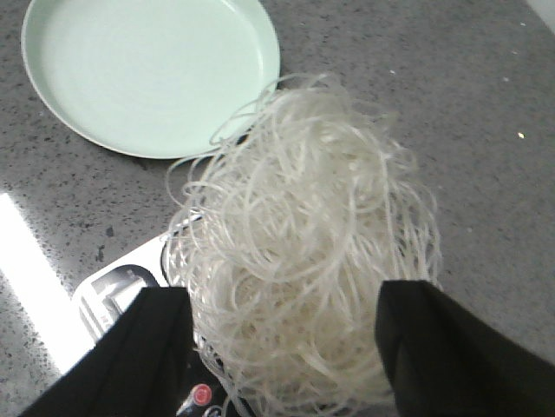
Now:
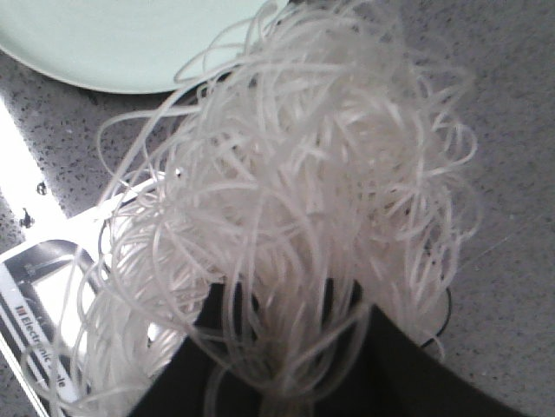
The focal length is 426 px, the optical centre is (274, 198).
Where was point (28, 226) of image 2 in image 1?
[101, 260]
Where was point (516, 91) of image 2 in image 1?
[453, 135]
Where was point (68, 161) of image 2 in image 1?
[128, 211]
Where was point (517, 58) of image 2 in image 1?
[449, 112]
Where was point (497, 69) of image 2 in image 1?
[436, 121]
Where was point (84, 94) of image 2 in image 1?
[137, 163]
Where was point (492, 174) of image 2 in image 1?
[446, 197]
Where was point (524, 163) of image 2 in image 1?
[470, 187]
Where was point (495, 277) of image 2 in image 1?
[465, 276]
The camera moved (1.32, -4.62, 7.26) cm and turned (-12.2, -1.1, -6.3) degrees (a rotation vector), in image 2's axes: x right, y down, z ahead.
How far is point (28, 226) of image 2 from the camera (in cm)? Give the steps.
Same point in image 1: (101, 260)
Lens distortion: small
Corrected for the turn = (101, 260) rotated by (12.2, 1.1, 6.3) degrees = (110, 150)
Shift in x = 110 - 28 = 82 px
Pixels from centre = 110 - 274 = -164 px
Depth = (focal length · move right - pixels from centre · move ahead) / shift = (426 · 1.32 - (-164) · 7.26) / 82 = (562.32 - (-1190.64)) / 82 = 1752.96 / 82 = 21.4 cm
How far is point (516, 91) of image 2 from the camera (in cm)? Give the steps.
Same point in image 1: (453, 135)
Lens distortion: small
Corrected for the turn = (453, 135) rotated by (12.2, 1.1, 6.3) degrees = (484, 59)
Shift in x = 484 - 516 = -32 px
Pixels from centre = 484 - 274 = 210 px
Depth = (focal length · move right - pixels from centre · move ahead) / shift = (426 · 1.32 - 210 · 7.26) / (-32) = (562.32 - 1524.6) / (-32) = -962.28 / (-32) = 30.1 cm
